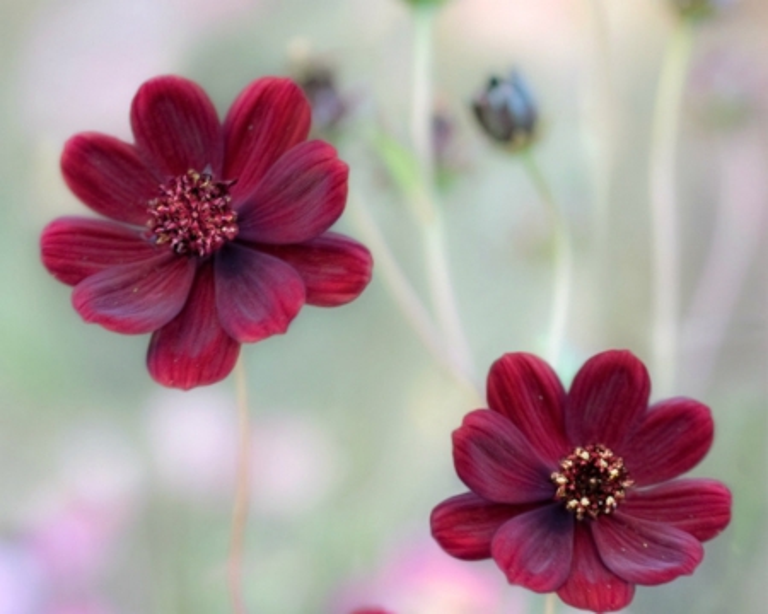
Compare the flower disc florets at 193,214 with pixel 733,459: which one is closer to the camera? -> flower disc florets at 193,214
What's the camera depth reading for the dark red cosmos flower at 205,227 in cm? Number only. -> 16.5
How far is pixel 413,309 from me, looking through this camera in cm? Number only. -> 23.8
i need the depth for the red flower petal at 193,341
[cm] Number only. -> 15.7
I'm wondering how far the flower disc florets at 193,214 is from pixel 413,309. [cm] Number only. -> 8.4
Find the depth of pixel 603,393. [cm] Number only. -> 16.0
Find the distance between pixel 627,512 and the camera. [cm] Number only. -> 16.0
